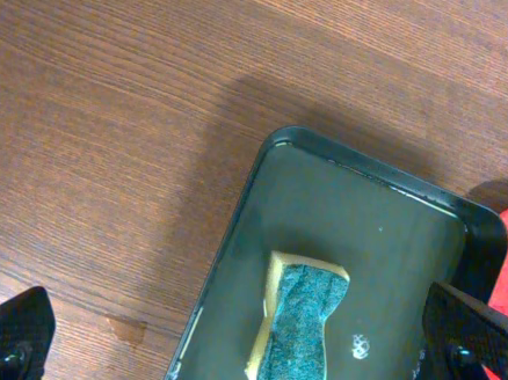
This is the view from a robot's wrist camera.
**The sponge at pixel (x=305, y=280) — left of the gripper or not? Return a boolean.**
false

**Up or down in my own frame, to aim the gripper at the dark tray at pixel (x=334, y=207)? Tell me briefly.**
Shift down.

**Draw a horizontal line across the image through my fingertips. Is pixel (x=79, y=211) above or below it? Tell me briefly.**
Pixel (x=79, y=211) appears above the fingertips in the image.

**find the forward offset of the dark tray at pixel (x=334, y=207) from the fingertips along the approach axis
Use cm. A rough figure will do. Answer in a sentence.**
Along the gripper's pointing direction, the dark tray at pixel (x=334, y=207) lies ahead of the fingertips by 18 cm.

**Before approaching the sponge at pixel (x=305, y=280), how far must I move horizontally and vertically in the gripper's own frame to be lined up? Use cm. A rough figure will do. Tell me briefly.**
The gripper should go 4 cm right and 11 cm down.

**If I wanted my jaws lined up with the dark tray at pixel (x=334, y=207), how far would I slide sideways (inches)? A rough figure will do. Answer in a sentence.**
I need to move sideways to line up with the dark tray at pixel (x=334, y=207), and the move is 3 in right.

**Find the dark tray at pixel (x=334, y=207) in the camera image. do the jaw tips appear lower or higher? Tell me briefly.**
In the camera image, the jaw tips appear lower than the dark tray at pixel (x=334, y=207).

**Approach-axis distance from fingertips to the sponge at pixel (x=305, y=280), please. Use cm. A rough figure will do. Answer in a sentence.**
Moving straight along its axis, the tool tip reaches the level of the sponge at pixel (x=305, y=280) after 13 cm.

